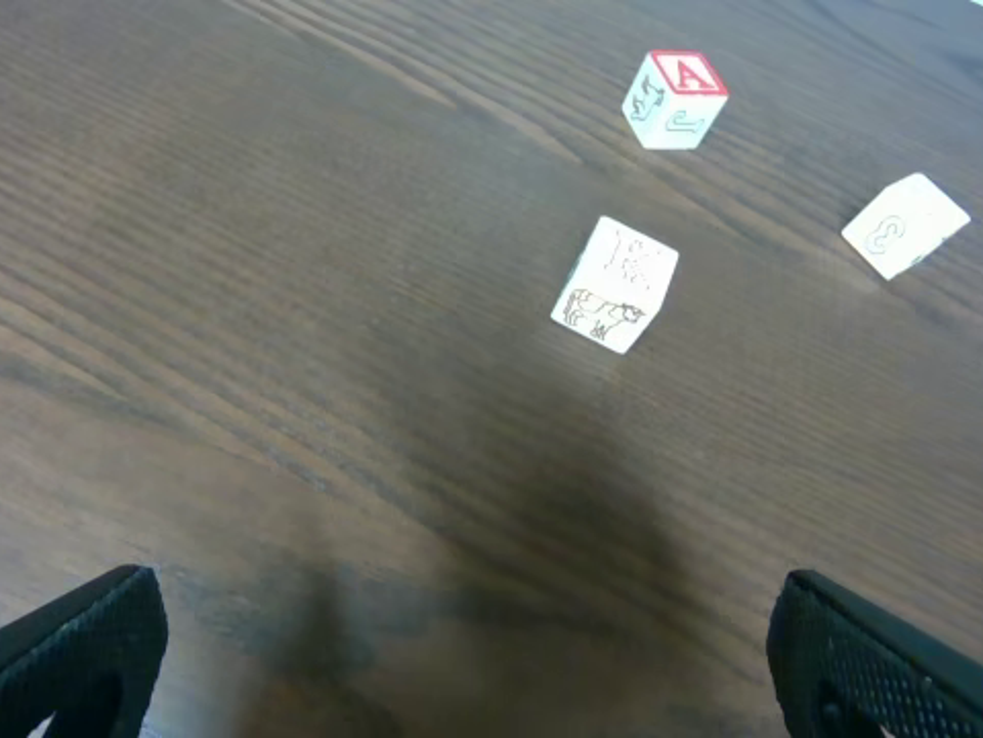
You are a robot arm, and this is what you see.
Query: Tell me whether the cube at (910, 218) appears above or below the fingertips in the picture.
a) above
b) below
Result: a
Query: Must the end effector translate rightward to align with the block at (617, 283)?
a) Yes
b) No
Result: a
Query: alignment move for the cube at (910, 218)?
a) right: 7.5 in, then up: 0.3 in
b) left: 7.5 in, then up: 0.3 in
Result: a
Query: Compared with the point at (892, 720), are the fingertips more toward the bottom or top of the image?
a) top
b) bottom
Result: a
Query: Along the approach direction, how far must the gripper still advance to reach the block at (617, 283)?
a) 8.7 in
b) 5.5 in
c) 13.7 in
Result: b
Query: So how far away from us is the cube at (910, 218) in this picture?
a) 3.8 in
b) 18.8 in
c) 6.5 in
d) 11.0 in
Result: d
